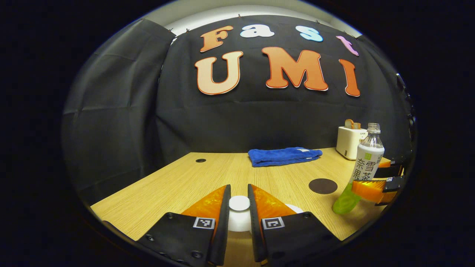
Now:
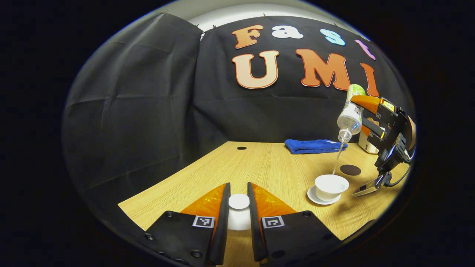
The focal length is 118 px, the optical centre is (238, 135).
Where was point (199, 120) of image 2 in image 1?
[161, 130]
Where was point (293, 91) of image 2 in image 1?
[257, 95]
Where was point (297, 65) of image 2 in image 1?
[262, 65]
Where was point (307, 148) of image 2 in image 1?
[271, 159]
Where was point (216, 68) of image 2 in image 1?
[179, 74]
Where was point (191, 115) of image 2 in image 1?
[153, 126]
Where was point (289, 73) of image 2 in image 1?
[253, 75]
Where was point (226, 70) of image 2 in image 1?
[189, 76]
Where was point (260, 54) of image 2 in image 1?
[223, 56]
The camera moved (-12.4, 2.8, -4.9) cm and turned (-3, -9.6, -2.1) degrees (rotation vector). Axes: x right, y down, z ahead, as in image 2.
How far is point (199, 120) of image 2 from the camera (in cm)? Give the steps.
In image 1: (161, 130)
Lens distortion: too large to triangulate
Depth ~ 84.9 cm
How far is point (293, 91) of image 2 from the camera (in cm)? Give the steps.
In image 1: (257, 95)
Lens distortion: too large to triangulate
Depth ~ 61.9 cm
